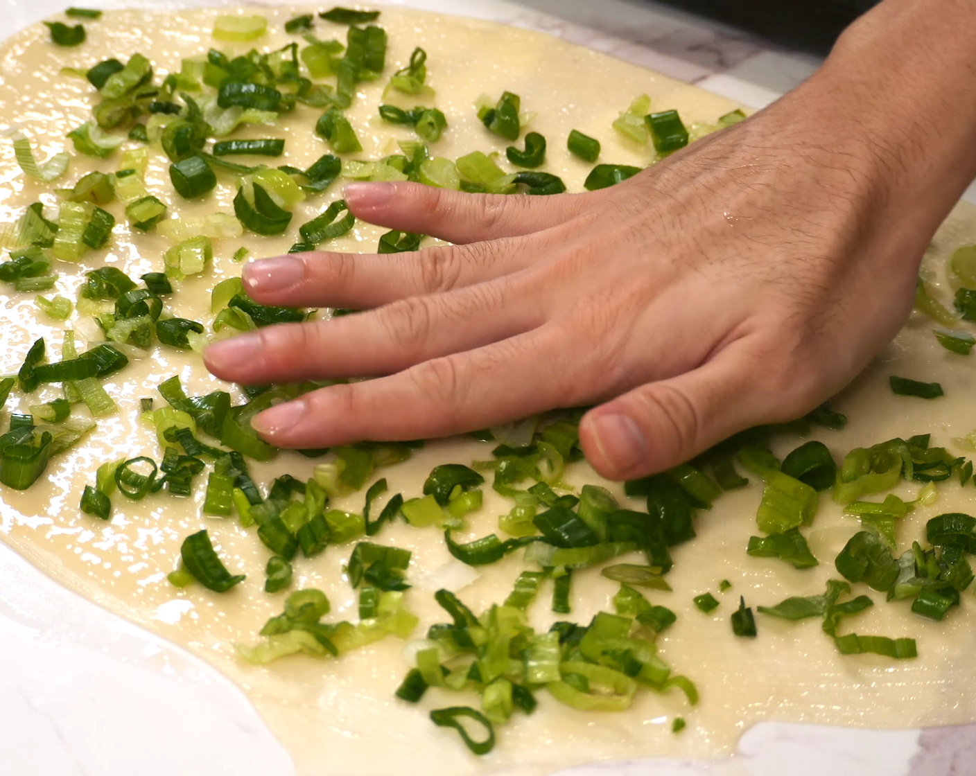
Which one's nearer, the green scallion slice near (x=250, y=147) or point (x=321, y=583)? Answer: point (x=321, y=583)
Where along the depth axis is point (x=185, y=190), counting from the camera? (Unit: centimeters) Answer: 36.9 cm
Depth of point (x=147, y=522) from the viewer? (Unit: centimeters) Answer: 31.1 cm
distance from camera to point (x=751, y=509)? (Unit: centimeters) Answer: 31.8 cm
